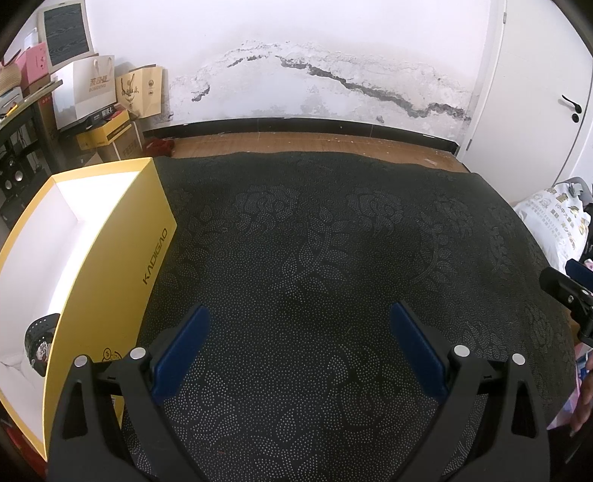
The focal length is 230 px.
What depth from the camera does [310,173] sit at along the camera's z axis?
0.369 m

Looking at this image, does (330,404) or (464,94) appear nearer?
(330,404)

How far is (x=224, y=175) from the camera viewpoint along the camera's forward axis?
356 mm

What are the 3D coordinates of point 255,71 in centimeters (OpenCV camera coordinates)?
(-25.4, -103.1, 111.8)

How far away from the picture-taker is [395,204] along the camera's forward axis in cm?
33.4

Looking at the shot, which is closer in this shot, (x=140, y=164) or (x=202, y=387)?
(x=202, y=387)

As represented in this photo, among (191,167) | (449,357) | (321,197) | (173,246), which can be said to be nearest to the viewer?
(449,357)

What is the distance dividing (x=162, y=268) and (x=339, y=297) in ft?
0.672

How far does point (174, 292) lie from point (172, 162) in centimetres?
28.9

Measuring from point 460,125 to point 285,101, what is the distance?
140.9 cm

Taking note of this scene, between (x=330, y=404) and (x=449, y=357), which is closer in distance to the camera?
(x=449, y=357)

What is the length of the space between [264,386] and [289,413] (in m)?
0.033

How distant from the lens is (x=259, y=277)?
0.242 metres

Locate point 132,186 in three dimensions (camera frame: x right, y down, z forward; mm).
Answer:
(-154, -51, 172)

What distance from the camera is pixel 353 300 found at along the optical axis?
0.753 ft

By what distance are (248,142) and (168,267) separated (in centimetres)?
127.9

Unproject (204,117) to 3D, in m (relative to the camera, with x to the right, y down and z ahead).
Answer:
(-0.630, -0.836, 1.313)

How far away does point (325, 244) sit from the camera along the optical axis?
0.906ft

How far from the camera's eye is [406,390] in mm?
167

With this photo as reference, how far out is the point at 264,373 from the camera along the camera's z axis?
178mm

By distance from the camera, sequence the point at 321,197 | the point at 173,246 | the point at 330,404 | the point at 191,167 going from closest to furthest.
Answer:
the point at 330,404
the point at 173,246
the point at 321,197
the point at 191,167

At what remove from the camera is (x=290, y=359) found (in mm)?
189

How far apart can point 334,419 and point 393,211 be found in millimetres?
284
